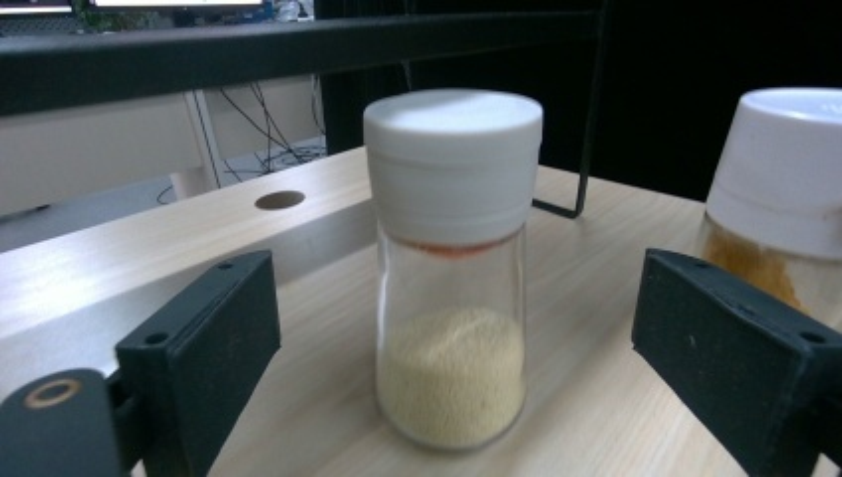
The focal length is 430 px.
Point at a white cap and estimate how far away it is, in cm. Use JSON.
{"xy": [451, 138], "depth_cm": 12.9}
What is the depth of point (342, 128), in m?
1.22
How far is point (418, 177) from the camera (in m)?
0.14
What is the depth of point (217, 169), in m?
1.37
